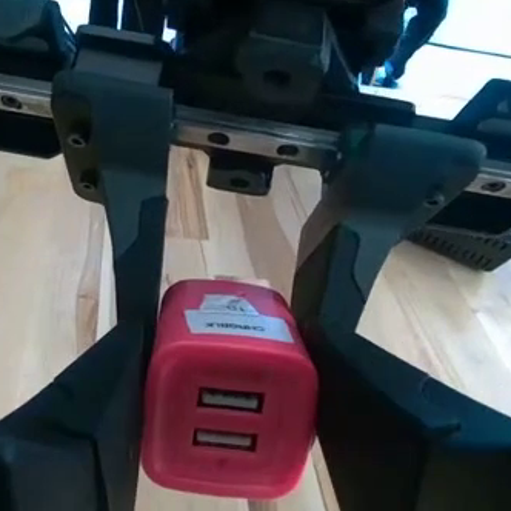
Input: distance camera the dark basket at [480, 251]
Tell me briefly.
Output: 44.4 cm.
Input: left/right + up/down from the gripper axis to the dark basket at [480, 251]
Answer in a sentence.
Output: The in-plane displacement from the gripper axis to the dark basket at [480, 251] amounts to 25.1 cm to the right and 10.2 cm down.
